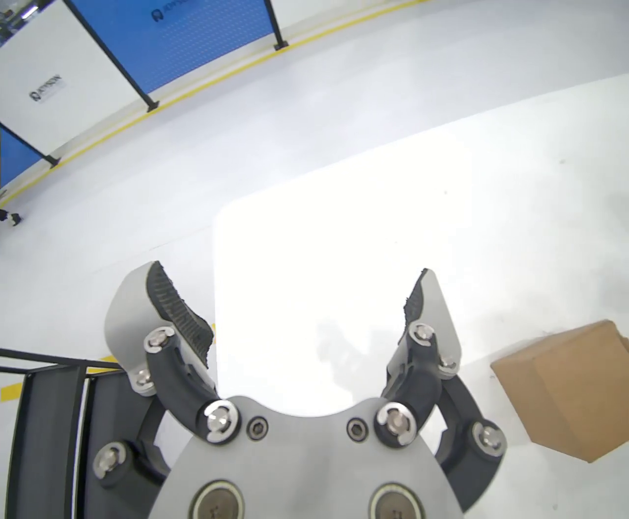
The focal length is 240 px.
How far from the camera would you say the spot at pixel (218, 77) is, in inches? About 84.9 inches
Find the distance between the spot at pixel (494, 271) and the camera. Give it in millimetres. About 282 millimetres
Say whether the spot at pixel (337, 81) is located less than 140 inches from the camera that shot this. Yes
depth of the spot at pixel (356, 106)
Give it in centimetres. About 150.3 centimetres
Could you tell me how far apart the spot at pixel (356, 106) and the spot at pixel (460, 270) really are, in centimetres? About 159.9 centimetres
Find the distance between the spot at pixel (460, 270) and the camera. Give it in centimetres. About 29.3 centimetres
